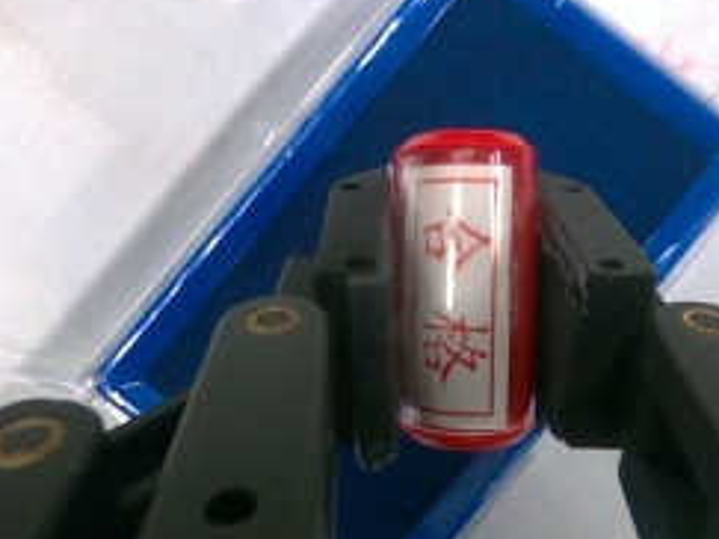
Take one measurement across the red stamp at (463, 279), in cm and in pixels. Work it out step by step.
Real size ≈ 4.8 cm
Opposite edges: (463, 131), (463, 448)
Size in the image = 448 - 131 = 317 px
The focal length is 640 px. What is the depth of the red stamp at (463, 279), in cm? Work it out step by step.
Distance = focal length × real size / size in the image = 640 × 4.8 / 317 = 9.7 cm
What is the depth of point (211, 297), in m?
0.140
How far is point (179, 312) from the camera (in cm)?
13.9
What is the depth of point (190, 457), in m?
0.059
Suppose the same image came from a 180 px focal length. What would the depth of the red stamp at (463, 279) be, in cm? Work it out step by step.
Distance = focal length × real size / size in the image = 180 × 4.8 / 317 = 2.7 cm
